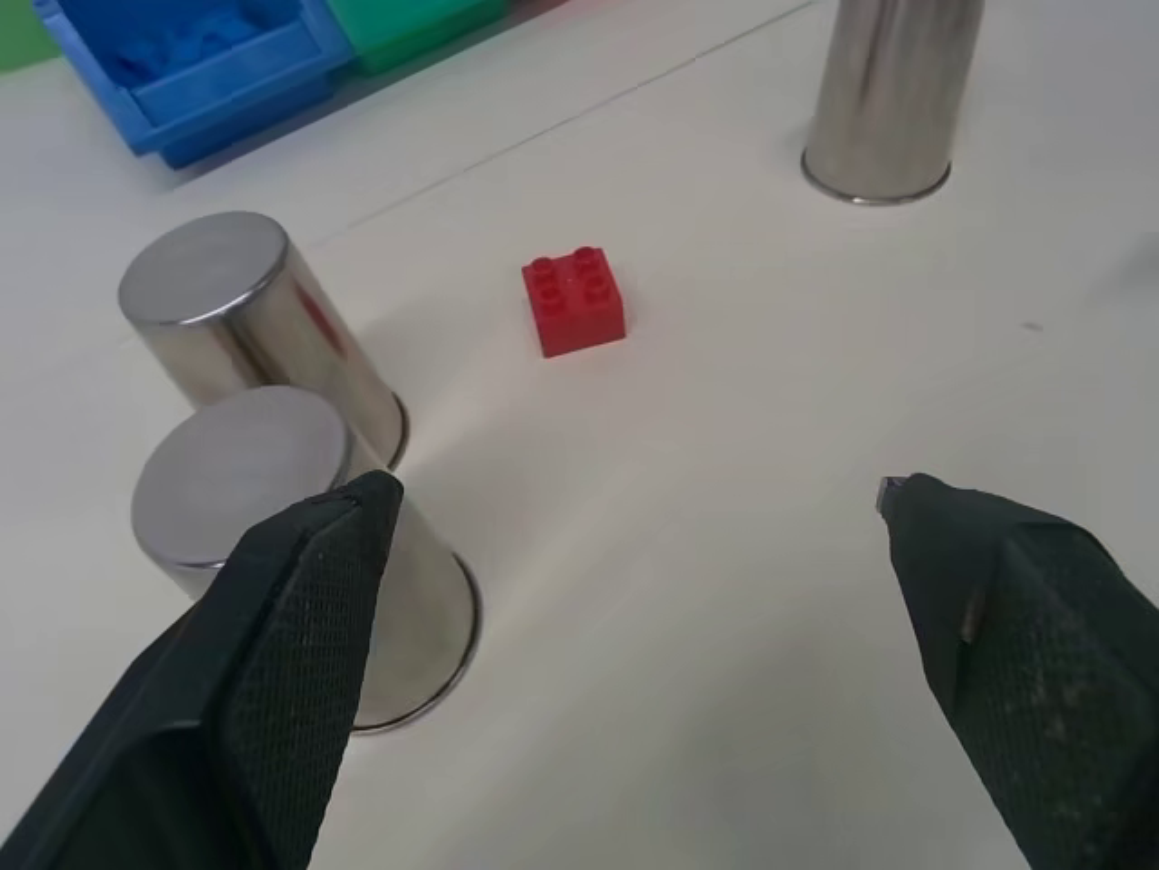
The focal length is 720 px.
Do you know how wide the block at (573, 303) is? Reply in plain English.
About 30 mm.
